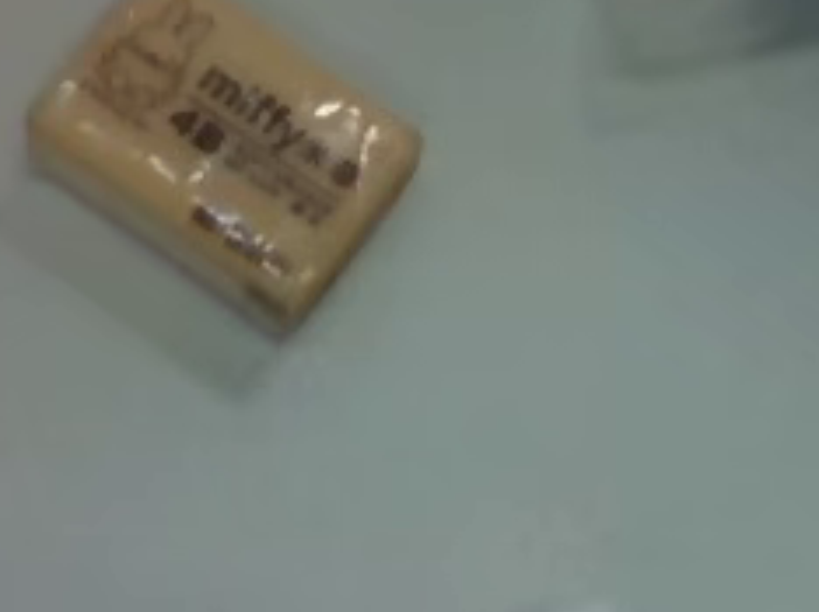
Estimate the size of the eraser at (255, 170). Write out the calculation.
Real size: about 3.3 cm
Edges: (82, 47), (361, 246)
Apparent size = sqrt((361 - 82)^2 + (246 - 47)^2) = 343 px
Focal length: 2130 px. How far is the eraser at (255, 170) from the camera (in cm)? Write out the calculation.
Depth = focal length * real size / apparent size = 2130 * 3.3 / 343 = 20.5 cm
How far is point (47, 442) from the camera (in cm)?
20.4
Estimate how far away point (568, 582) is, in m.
0.205
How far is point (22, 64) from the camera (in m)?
0.215
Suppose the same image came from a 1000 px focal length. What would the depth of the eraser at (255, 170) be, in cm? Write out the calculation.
Depth = focal length * real size / apparent size = 1000 * 3.3 / 343 = 9.6 cm
